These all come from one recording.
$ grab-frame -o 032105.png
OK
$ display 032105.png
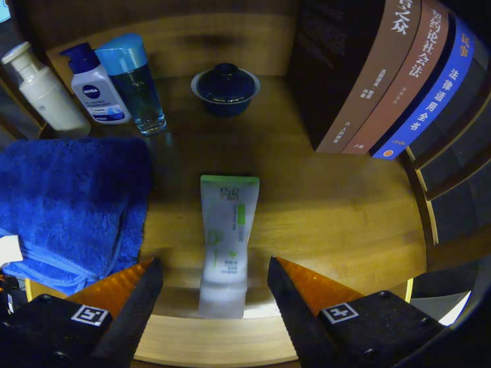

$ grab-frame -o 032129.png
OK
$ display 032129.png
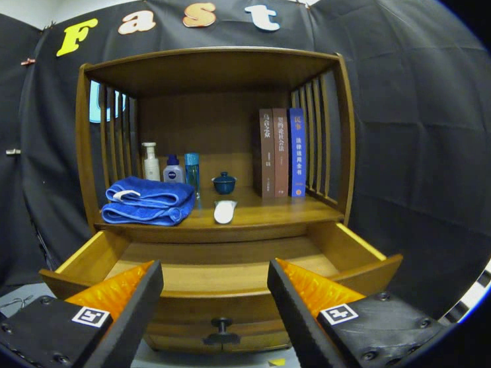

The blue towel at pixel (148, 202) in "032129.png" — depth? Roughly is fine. 399 mm
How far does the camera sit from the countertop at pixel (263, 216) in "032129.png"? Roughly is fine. 449 mm
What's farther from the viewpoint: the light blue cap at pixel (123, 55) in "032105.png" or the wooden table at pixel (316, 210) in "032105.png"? the wooden table
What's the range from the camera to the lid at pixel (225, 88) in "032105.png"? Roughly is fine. 204 mm
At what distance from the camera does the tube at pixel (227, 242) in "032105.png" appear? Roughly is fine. 172 mm
